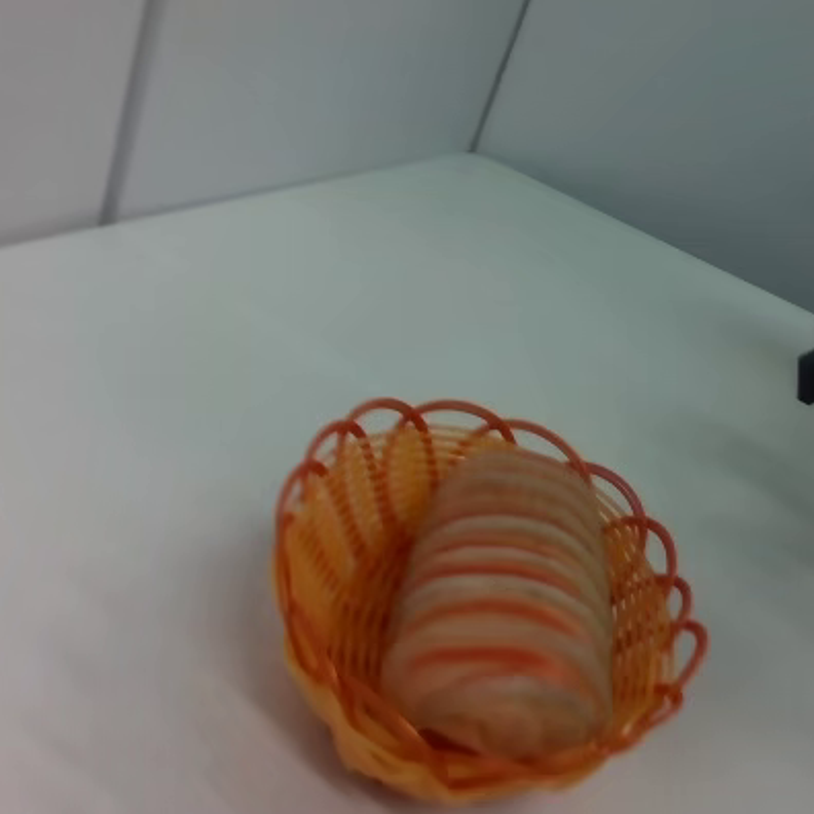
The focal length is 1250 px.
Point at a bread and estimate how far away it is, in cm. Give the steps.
Location: (500, 597)
Edge pixels: (403, 580), (612, 622)
Size in the image = √((612 − 403)² + (622 − 580)²) = 213 px
True size ≈ 6.2 cm
Depth = focal length × true size / size in the image = 1250 × 6.2 / 213 = 36.4 cm
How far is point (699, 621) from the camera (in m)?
0.480
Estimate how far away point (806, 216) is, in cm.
88.4
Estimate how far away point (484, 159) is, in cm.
95.2
